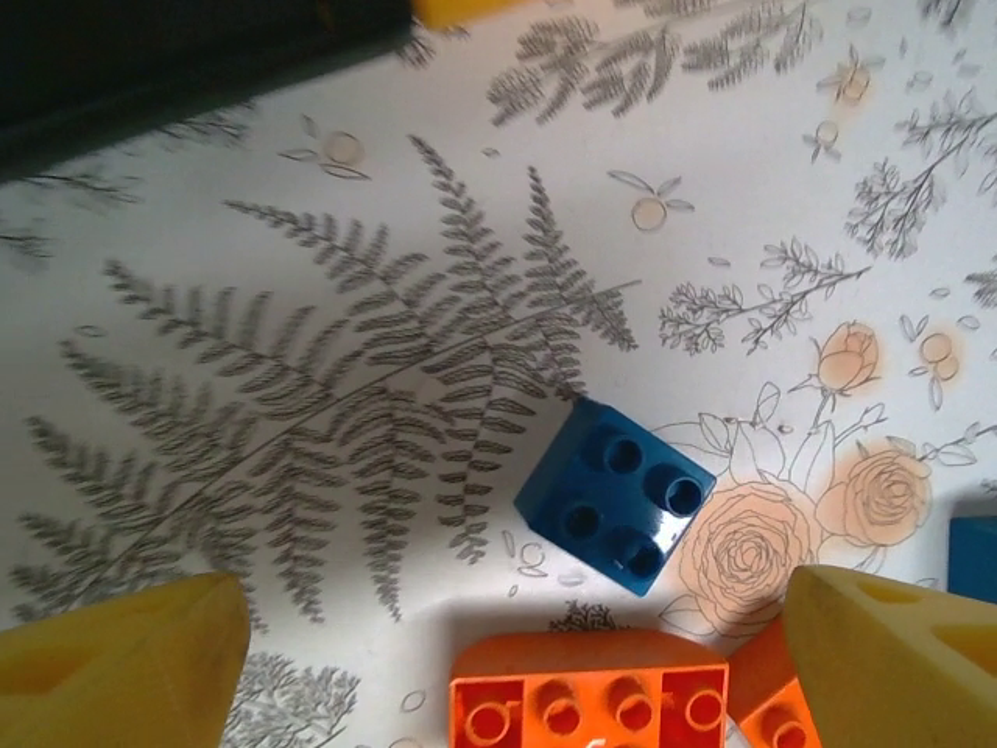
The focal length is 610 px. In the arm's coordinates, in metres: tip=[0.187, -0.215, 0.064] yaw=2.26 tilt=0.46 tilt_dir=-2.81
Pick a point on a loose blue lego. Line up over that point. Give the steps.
Loose blue lego: at (616, 493)
Spot straight below the gripper: (476, 514)
Error right in the picture ≈ 0.027 m
Error up in the picture ≈ 0.008 m
Picture right, in the arm's axes = (cos(yaw), sin(yaw)) = (cos(2.26), sin(2.26)) = (-0.636, 0.772)
Picture up, in the arm's axes = (-sin(yaw), cos(yaw)) = (-0.772, -0.636)
Move = error right × picture right + error up × picture up = 0.027 × (-0.636, 0.772) + 0.008 × (-0.772, -0.636) = (-0.023, 0.016) m
Target = tip + move = (0.187, -0.215) + (-0.023, 0.016) = (0.164, -0.199) m
Length of the move = √((-0.023)² + 0.016²) = 0.028 m
Lined up already (within 0.02 m)? 0.028 ≥ 0.02, so no
